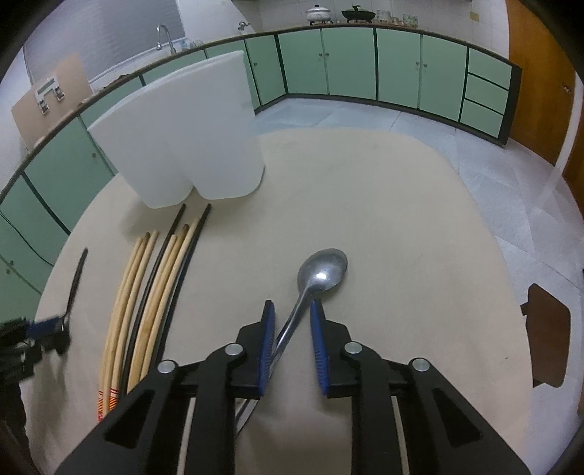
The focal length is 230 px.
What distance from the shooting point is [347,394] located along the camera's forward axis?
6.5 cm

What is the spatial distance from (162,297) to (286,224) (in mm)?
110

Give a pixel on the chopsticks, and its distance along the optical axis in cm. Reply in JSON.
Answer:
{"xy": [153, 292], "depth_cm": 14.5}

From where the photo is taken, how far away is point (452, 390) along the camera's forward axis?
4.9 cm

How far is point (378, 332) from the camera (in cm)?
11.0

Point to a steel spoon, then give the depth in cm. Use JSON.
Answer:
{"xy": [321, 272], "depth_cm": 13.0}

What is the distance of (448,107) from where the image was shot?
1171mm

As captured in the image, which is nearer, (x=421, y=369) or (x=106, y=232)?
(x=421, y=369)

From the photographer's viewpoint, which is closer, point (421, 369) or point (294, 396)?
point (421, 369)

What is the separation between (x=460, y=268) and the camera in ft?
0.40

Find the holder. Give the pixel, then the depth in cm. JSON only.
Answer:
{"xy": [189, 131], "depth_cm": 13.3}

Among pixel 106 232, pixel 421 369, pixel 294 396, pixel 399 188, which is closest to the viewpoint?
pixel 421 369

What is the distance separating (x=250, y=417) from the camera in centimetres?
9.2

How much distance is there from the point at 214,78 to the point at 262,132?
1.52 m

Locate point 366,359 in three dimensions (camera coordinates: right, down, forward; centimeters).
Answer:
(2.7, 4.0, 7.2)

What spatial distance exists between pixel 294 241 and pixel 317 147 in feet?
0.44

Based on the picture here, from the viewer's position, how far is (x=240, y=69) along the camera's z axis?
0.13 metres

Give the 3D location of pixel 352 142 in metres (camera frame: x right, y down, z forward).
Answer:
(0.069, -0.122, 0.229)

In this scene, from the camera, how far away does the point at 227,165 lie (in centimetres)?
16.6

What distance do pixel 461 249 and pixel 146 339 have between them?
0.23 m
